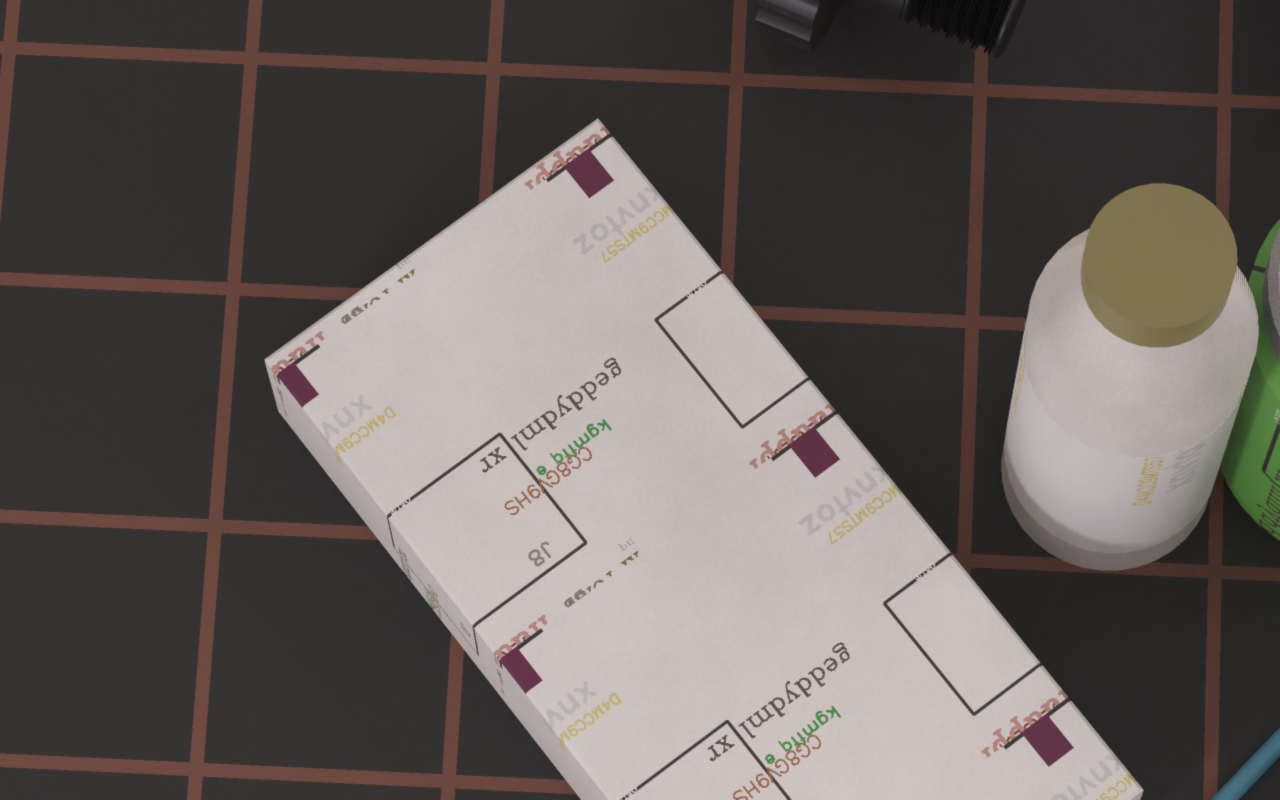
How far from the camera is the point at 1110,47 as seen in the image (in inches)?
47.96

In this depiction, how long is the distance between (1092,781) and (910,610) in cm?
5.3

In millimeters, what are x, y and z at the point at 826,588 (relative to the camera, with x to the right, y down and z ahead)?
(40, 40, 1140)

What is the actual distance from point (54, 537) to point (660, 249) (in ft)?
0.50

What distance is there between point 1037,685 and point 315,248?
19.9cm

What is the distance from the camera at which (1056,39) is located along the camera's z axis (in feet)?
4.00

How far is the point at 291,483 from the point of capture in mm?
1191

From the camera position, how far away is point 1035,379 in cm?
109.4

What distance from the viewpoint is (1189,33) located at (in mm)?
1219

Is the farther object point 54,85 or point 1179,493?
point 54,85

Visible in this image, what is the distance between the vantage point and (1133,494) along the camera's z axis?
112.3cm

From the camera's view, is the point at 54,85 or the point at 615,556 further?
the point at 54,85

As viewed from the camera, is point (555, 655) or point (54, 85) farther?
point (54, 85)

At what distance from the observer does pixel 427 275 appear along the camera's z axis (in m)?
1.16

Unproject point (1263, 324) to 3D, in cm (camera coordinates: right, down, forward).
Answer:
(13.0, -1.6, 110.4)

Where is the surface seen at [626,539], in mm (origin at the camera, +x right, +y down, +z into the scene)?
(-3, 30, 1144)

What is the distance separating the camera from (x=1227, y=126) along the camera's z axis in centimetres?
121.2

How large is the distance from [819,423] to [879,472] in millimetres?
17

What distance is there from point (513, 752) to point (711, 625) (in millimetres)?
62

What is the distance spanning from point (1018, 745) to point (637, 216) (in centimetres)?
14.4

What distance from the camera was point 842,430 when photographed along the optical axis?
1150 millimetres
